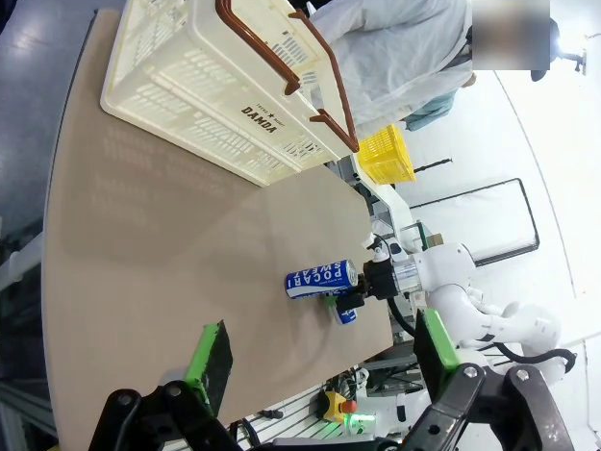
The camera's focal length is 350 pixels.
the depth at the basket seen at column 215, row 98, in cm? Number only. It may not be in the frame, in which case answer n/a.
40.3
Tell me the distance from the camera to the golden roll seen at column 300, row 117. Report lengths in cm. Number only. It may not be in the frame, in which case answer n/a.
n/a
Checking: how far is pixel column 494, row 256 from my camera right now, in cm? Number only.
330.4
